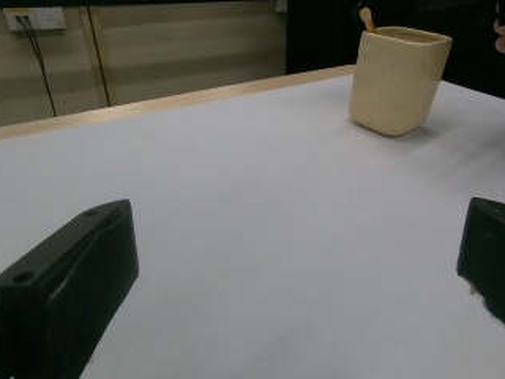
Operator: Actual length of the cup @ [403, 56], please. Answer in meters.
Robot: I make the cup @ [403, 56] about 0.136 meters.
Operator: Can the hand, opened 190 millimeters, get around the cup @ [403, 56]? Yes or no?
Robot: Yes.
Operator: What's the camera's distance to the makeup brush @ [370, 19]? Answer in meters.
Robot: It's roughly 0.382 meters from the lens.
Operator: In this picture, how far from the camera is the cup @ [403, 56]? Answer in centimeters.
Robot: Close to 36.3 centimeters.
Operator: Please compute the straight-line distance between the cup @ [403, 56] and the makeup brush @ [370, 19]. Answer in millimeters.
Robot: 60 millimeters
